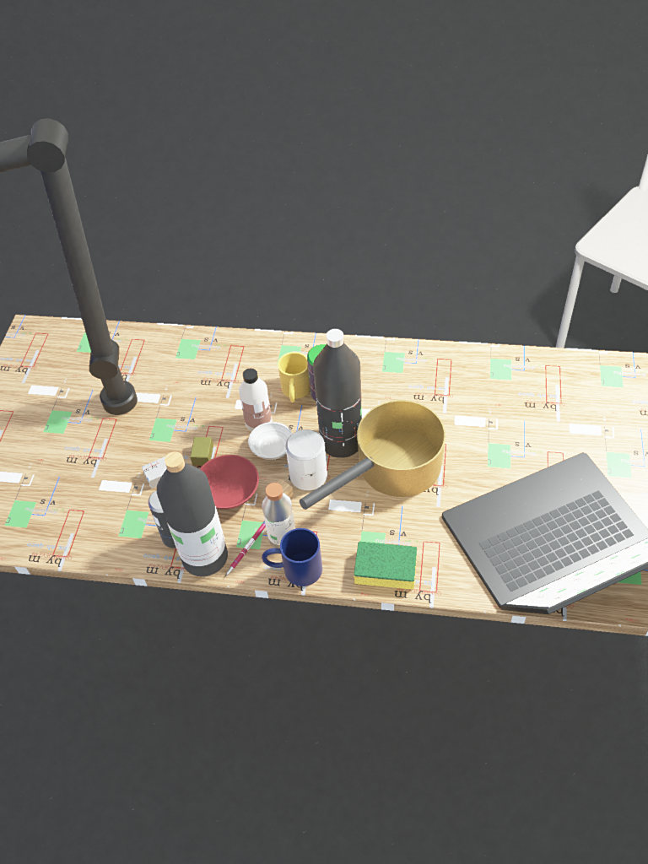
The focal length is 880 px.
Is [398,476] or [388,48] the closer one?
[398,476]

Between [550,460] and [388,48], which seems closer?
[550,460]

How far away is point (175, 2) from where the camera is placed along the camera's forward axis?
4.82m

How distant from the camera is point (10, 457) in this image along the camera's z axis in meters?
1.82

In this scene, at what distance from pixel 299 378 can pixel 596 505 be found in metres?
0.64

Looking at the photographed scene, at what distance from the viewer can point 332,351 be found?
1.57 meters

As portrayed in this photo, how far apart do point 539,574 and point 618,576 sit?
0.706 ft

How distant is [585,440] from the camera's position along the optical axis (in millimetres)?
1773

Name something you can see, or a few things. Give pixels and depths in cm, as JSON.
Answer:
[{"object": "bowl", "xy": [269, 440], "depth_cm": 181.1}, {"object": "sponge", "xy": [386, 564], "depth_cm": 158.5}]

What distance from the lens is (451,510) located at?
5.498 ft

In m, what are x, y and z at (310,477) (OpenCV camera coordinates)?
(-0.027, 0.087, 1.694)

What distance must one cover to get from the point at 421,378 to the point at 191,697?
114.3 centimetres

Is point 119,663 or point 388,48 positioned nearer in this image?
point 119,663

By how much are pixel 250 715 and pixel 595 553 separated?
1170mm

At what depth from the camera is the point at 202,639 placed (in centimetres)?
251.3

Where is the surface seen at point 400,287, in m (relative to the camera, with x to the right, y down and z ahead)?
(0.292, -0.553, 3.357)

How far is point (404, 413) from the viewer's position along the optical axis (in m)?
1.77

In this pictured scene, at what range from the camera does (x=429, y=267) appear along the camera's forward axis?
341.5 centimetres
